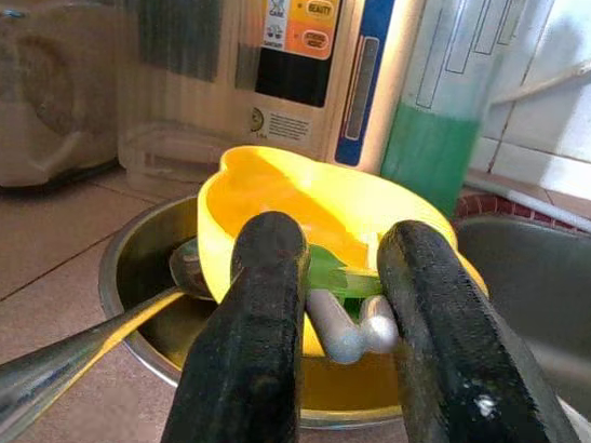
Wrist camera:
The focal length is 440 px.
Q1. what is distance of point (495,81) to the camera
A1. about 10.7 in

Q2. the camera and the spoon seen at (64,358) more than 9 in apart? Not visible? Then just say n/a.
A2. no

